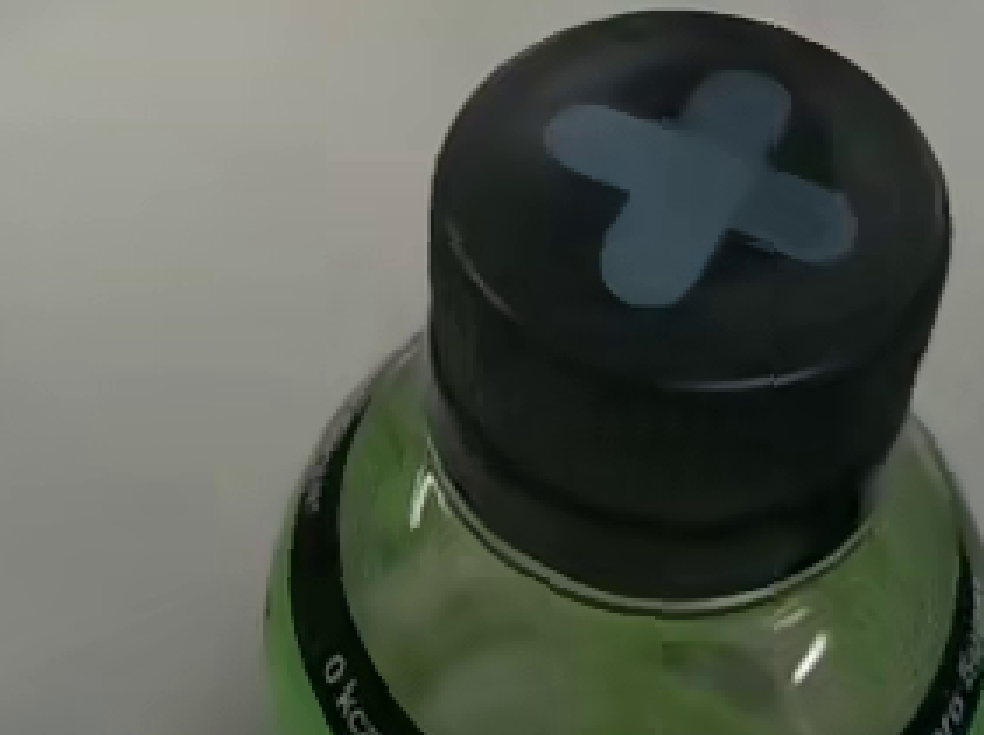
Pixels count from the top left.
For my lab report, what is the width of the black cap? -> 28 millimeters
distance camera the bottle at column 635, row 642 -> 90 millimeters
